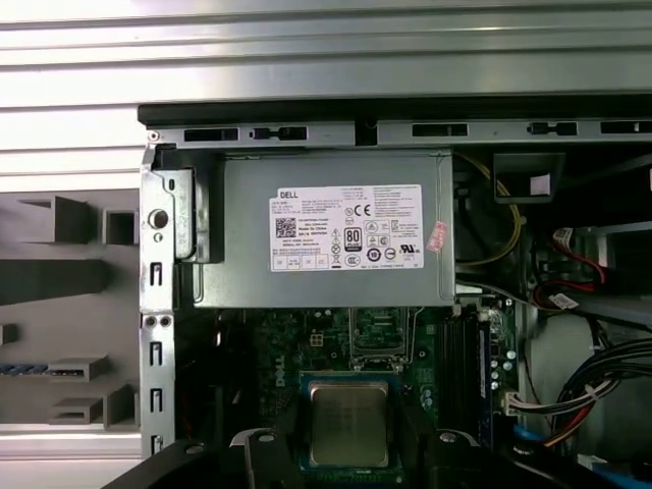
Query: Next: depth of the open socket at (379, 331) minus depth of the cpu at (347, 422).
Result: About 19.7 cm.
Query: Depth reading at the surface at (403, 56)?
Result: Its depth is about 36.6 cm.
Query: What's the camera-distance offset of the surface at (441, 413) beyond the surface at (158, 207)?
Result: Looks like 14.5 cm.
Query: The surface at (227, 457) is how far from the camera?
Result: Roughly 10.3 cm.
Query: Range to the surface at (427, 388)?
Result: The camera is 34.2 cm from the surface at (427, 388).
Query: Check whether the distance from the camera to the surface at (328, 277) exceeds 50 cm. Answer yes or no.
Result: No.
Query: Report the depth value at the surface at (466, 110).
Result: Roughly 19.1 cm from the viewpoint.
